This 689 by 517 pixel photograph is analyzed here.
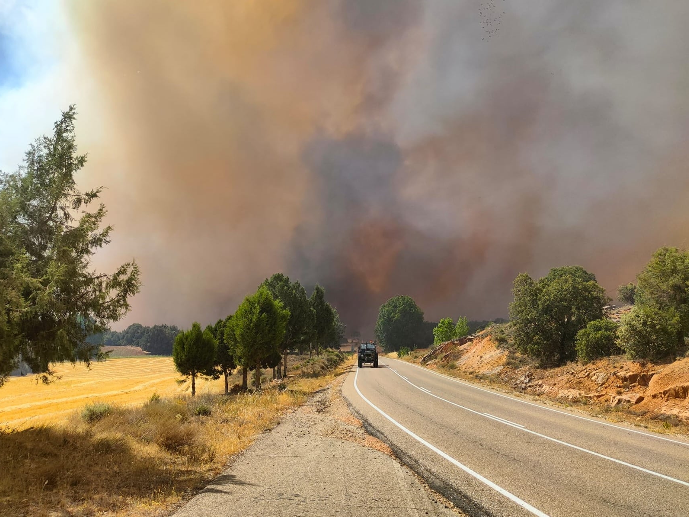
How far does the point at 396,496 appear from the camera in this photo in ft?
19.3

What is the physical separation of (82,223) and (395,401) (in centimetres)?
1503

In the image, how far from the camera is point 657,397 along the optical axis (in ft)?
47.7

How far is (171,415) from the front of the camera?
12.8 m

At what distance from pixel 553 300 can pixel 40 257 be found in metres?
30.0

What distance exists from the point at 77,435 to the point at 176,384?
7374cm

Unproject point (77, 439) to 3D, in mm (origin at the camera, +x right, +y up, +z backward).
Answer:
(-7257, -4932, -9260)

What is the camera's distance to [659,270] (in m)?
19.7

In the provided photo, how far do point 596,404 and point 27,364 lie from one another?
76.0ft

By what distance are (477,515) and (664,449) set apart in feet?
24.7

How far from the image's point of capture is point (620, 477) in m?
6.74

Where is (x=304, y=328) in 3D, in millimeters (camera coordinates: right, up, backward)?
(-5695, -10104, -48736)

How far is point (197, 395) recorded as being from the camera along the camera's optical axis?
87.5ft

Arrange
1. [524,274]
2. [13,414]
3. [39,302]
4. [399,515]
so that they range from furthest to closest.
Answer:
[13,414] → [524,274] → [39,302] → [399,515]

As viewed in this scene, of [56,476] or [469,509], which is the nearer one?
[469,509]

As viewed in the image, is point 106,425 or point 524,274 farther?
point 524,274

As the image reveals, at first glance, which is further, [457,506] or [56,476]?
[56,476]

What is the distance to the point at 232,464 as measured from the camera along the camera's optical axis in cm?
824

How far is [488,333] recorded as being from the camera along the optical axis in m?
45.3

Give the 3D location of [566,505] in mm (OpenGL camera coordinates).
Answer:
(3626, -4034, -5510)

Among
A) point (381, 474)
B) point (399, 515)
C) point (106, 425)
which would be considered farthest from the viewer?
point (106, 425)

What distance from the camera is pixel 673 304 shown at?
18740 millimetres

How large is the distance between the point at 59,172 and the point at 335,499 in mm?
12458
